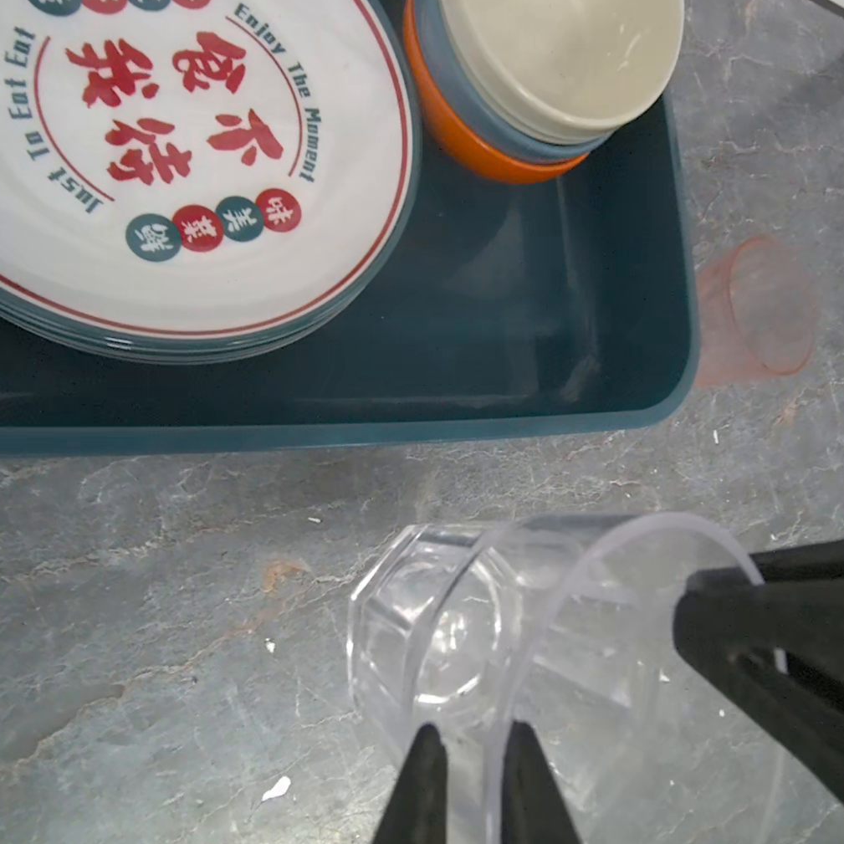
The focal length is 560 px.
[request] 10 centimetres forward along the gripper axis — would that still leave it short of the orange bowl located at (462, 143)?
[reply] yes
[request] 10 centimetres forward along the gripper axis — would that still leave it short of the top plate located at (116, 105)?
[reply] yes
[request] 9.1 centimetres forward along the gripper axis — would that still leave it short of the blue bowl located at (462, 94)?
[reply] yes
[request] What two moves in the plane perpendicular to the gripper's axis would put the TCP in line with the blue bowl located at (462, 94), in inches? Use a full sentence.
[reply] The sideways and vertical offset from the gripper's axis to the blue bowl located at (462, 94) is 0.1 inches to the left and 3.9 inches up.
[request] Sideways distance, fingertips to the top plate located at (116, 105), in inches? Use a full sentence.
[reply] The off-center distance of the top plate located at (116, 105) from the gripper centerline is 5.4 inches to the left.
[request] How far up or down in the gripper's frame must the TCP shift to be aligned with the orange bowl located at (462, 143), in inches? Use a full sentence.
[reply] In the gripper frame, the vertical correction needed to align with the orange bowl located at (462, 143) is 3.2 inches up.
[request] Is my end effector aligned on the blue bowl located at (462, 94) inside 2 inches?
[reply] no
